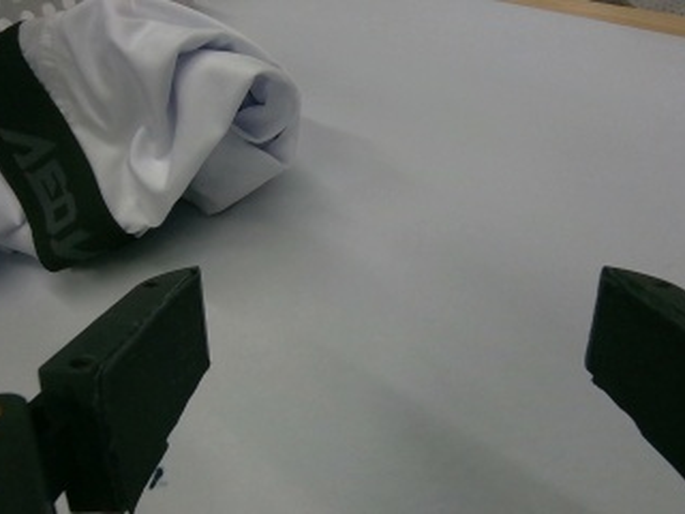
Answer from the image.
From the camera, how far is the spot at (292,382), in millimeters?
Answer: I'd estimate 161 mm.
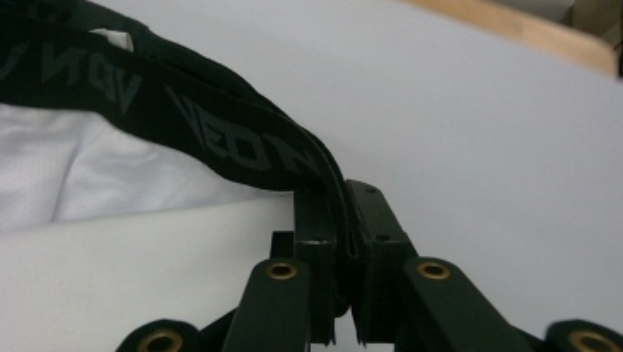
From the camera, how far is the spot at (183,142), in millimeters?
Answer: I'd estimate 185 mm.
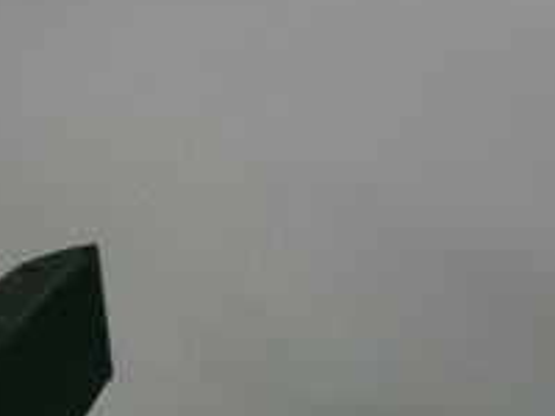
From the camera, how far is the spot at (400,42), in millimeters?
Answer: I'd estimate 271 mm.
